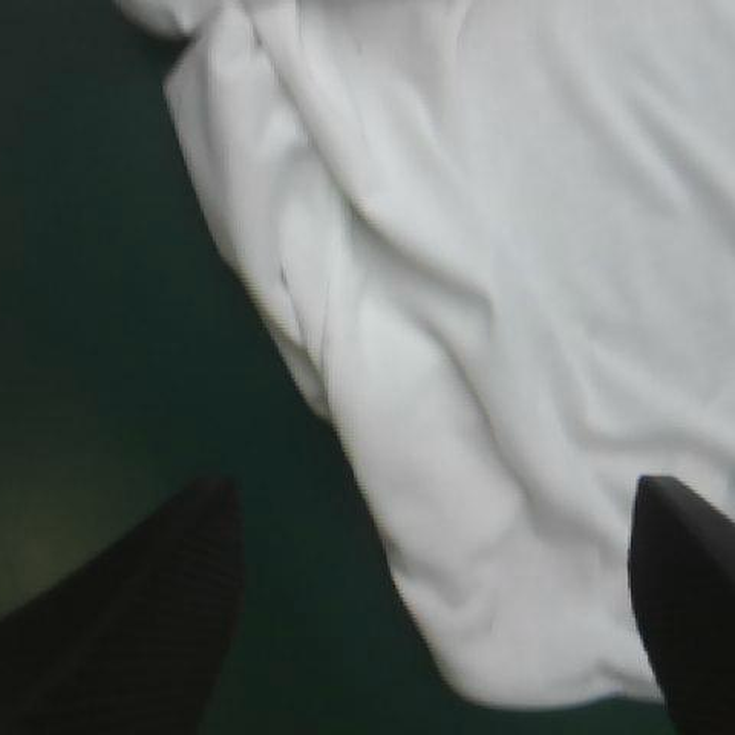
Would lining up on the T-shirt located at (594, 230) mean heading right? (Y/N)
Y

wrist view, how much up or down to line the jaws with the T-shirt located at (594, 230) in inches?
Up 0.1 inches

